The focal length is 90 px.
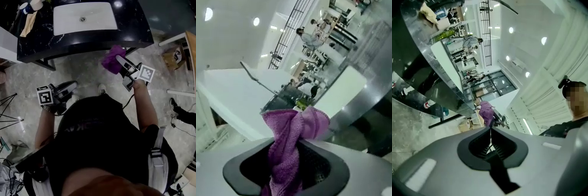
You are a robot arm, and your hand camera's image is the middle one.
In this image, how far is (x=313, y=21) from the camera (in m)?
3.159

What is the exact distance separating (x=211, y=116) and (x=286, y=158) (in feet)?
10.156

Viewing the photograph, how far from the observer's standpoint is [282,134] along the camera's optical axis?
92mm

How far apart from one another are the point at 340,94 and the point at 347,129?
21.0 cm

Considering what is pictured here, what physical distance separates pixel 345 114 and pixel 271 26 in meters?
7.071

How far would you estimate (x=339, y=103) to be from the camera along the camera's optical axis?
0.355 meters

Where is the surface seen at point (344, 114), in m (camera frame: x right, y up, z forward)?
(0.164, -0.053, 0.272)

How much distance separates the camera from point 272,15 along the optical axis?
4.556 meters

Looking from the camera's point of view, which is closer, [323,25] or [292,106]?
[292,106]

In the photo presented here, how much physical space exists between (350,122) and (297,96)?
2.086 m

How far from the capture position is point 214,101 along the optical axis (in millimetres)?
1027

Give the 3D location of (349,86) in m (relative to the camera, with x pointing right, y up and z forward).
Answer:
(0.237, 0.048, 0.353)

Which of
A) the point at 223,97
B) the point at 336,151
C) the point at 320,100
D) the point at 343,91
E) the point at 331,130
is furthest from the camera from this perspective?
the point at 223,97

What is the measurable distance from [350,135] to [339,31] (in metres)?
2.566

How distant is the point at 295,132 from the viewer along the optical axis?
0.308 feet

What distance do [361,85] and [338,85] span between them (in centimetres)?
22.3

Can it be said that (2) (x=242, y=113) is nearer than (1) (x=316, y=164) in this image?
No

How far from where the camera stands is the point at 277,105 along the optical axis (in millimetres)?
1634

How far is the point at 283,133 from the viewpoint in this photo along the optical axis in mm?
93

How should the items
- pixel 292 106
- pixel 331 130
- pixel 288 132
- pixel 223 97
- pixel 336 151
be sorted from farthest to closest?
pixel 292 106, pixel 223 97, pixel 331 130, pixel 288 132, pixel 336 151

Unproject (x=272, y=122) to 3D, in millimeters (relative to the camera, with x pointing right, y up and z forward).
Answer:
(-24, -28, 97)

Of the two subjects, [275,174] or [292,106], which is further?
[292,106]

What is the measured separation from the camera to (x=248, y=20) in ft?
12.089
